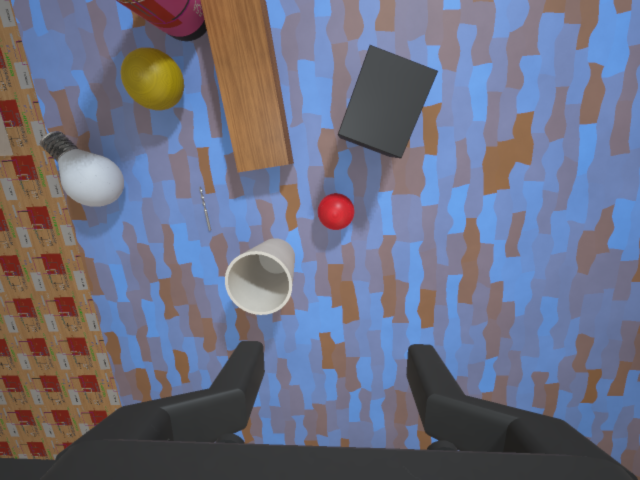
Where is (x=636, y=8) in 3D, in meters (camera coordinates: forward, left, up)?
(0.300, -0.295, 0.216)

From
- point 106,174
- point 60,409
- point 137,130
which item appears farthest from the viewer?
point 60,409

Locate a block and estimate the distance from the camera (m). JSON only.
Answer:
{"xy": [248, 82], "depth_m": 0.312}

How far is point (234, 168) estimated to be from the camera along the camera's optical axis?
0.369 m

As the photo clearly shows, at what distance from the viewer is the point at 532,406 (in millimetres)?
421

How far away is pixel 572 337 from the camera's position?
15.41 inches

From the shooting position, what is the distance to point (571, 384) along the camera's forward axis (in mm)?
408

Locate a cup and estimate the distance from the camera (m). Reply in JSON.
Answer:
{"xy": [262, 277], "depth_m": 0.379}

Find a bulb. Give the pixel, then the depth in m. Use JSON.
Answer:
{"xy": [84, 172], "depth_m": 0.329}

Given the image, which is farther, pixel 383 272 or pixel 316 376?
pixel 316 376

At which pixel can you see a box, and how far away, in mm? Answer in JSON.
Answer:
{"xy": [386, 102], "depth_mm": 264}

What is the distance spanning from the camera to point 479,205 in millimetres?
359

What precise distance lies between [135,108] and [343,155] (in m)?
0.239

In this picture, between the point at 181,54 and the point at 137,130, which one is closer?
the point at 181,54

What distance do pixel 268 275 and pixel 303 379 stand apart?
0.527 ft

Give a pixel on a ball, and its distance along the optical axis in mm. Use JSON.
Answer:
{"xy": [336, 211], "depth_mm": 333}

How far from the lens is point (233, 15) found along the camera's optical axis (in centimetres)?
29.8

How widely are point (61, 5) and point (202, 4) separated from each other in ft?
0.559

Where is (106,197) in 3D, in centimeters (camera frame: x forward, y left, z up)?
(34.8, 23.1, 4.6)

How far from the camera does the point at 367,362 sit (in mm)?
423

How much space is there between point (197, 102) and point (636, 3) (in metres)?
0.438

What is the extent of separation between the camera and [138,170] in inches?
14.91
